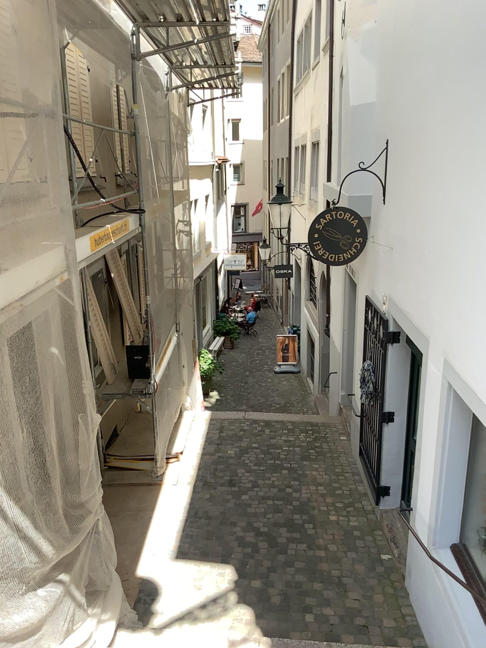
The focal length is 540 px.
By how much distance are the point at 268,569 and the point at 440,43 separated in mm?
4364

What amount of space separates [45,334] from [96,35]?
2.65 metres

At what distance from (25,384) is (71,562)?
4.41 ft

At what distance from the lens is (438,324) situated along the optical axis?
142 inches

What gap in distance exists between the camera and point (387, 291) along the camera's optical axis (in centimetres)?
491

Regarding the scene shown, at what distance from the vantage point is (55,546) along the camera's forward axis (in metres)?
3.01

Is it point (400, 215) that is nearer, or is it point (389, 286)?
point (400, 215)

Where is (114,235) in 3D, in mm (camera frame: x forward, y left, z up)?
(4680, 1128, 752)

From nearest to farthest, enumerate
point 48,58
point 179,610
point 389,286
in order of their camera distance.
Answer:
point 48,58 → point 179,610 → point 389,286

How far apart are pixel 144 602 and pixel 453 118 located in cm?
421

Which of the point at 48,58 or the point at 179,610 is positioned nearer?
the point at 48,58

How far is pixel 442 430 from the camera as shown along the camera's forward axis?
11.9 ft

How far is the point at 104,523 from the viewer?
4070 millimetres

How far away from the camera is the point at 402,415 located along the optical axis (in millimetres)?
4582

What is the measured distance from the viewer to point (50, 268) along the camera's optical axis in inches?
117

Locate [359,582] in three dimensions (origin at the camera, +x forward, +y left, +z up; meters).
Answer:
(4.67, -1.00, -2.25)

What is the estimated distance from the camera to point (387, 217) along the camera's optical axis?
16.0 feet

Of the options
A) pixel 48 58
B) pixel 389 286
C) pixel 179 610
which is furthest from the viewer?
pixel 389 286

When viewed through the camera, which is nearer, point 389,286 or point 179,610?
point 179,610

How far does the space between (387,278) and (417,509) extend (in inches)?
77.9

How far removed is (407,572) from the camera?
436 cm

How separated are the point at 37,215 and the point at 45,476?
1.38 m

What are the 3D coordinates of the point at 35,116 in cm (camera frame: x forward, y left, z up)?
(274, 106, 104)
